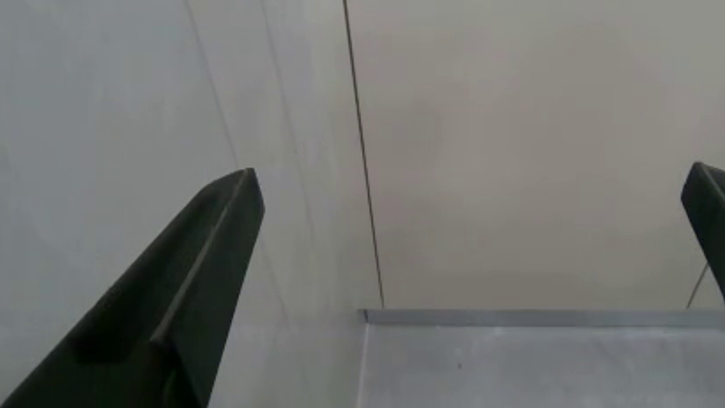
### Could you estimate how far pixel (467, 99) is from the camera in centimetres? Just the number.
49.7

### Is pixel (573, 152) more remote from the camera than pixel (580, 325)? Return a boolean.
False

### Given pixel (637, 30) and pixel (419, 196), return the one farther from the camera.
pixel (419, 196)

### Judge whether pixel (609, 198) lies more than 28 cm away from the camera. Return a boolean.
True

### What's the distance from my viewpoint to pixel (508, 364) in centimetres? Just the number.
78.3

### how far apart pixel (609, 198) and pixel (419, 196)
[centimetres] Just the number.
19.4

